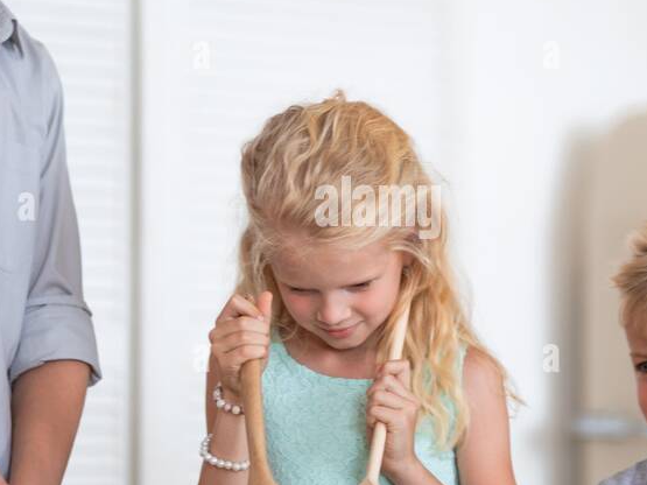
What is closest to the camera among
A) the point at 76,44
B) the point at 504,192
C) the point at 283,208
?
the point at 283,208

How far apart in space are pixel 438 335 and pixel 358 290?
0.10m

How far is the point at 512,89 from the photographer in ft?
12.0

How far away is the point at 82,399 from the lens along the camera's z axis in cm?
194

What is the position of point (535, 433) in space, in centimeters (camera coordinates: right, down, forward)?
(43, 38, 364)

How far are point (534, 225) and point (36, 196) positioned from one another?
1901mm

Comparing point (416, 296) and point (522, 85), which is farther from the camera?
point (522, 85)

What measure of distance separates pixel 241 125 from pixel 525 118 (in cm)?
71

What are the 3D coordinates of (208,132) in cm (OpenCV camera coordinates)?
(-20, -19, 320)

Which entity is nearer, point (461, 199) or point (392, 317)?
point (392, 317)

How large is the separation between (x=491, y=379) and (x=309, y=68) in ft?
5.05

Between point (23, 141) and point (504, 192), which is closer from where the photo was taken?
point (23, 141)

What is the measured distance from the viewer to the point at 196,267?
317 cm

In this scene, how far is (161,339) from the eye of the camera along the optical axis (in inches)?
122

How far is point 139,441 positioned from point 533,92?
1.16 meters

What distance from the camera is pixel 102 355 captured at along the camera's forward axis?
305 cm

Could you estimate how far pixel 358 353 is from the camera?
1918 mm

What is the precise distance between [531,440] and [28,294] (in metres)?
1.88

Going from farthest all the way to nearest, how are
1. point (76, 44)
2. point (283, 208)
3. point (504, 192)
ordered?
1. point (504, 192)
2. point (76, 44)
3. point (283, 208)

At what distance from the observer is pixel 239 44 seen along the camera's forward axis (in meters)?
3.24

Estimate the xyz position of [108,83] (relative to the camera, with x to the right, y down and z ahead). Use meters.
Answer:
(-0.36, -0.27, 3.08)

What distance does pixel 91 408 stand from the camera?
3020 mm

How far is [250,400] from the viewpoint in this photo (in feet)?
5.13
